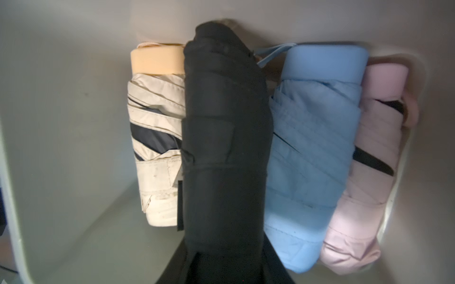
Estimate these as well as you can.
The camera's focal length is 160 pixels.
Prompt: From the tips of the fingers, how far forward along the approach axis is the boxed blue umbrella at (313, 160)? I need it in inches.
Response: 1.2

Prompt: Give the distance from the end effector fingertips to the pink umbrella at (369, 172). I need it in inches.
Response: 4.4

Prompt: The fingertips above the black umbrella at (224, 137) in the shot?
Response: No

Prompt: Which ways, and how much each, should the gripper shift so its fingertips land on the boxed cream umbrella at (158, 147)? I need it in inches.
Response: left 2.3, then up 0.8, then forward 2.4

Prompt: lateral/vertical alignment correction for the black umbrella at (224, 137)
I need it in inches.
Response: left 0.0, then up 2.3

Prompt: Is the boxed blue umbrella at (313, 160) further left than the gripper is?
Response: No

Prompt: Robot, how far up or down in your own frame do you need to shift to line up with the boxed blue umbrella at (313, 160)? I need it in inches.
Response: up 1.1

